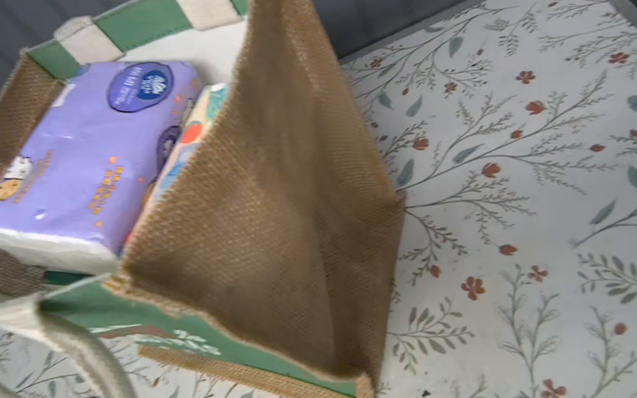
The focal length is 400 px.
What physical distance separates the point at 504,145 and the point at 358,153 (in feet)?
0.517

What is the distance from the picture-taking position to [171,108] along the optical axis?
0.253 metres

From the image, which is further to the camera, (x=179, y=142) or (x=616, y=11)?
(x=616, y=11)

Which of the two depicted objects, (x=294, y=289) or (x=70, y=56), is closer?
(x=294, y=289)

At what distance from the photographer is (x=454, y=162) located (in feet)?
1.256

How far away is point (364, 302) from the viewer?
1.022ft

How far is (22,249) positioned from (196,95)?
13.7 cm

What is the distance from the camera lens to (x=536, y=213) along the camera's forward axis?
1.070 feet

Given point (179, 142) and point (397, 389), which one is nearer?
point (179, 142)

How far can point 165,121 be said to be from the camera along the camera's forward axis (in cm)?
24.8

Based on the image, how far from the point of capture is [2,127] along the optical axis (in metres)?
0.289

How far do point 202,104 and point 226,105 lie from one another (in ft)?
0.425

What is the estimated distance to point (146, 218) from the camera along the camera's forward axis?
137 mm

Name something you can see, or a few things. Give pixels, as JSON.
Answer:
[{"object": "rope handle", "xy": [98, 362]}]

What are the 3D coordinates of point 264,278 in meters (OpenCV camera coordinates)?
(-0.027, 0.036, 0.194)

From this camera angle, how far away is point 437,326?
12.29 inches

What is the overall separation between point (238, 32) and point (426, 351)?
0.252 m

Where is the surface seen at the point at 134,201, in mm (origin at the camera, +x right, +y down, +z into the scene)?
(-104, 1, 223)
